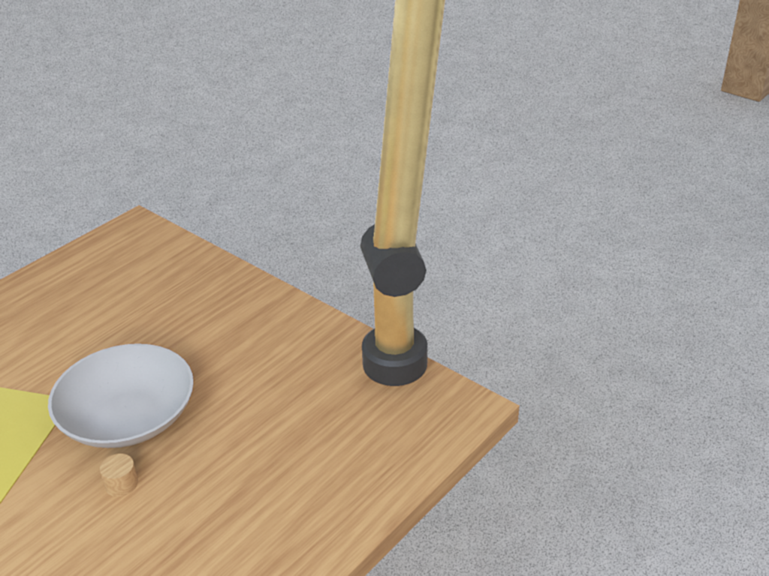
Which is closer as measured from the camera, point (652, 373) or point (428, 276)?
point (652, 373)

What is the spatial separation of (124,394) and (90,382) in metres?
0.037

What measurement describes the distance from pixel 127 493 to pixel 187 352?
0.654 ft

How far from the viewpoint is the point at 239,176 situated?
262.9 centimetres

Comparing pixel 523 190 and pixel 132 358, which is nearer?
pixel 132 358

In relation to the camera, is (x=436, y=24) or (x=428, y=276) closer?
(x=436, y=24)

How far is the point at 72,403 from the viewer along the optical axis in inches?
37.73

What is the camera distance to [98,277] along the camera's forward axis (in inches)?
45.30

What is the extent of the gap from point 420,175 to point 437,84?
227.1 centimetres

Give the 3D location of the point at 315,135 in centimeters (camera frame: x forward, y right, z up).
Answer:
(280.6, -20.2, 45.0)

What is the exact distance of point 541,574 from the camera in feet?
5.208

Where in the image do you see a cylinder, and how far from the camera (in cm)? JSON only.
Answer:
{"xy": [119, 475], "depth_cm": 86.8}

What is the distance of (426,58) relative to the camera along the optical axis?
0.786 meters

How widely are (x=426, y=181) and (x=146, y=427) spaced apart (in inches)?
68.12

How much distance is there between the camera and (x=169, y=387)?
980 mm

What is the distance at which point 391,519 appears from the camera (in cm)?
85.2

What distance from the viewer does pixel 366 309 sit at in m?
2.154

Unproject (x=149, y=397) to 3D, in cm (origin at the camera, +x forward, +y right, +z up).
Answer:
(97.7, -24.1, -11.3)
